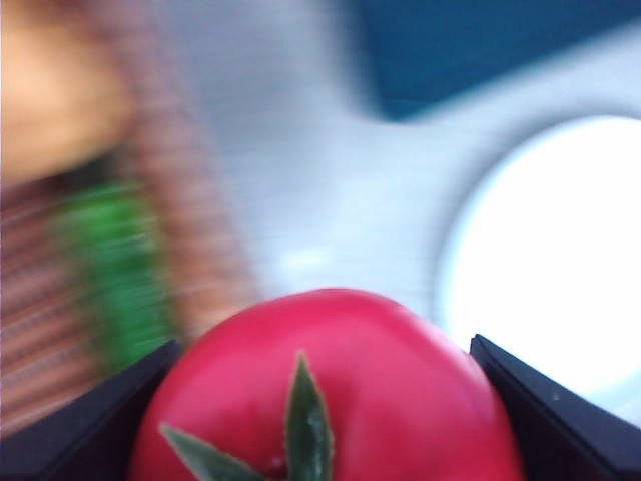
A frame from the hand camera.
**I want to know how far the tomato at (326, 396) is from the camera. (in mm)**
76 millimeters.

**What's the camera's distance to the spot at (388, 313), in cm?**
9.0 centimeters.

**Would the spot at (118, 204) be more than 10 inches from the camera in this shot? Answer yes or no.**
No.

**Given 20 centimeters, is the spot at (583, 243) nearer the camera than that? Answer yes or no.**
No.

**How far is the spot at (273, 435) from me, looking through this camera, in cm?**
7.2 centimeters.

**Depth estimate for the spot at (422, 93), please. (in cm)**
24.0 centimeters.

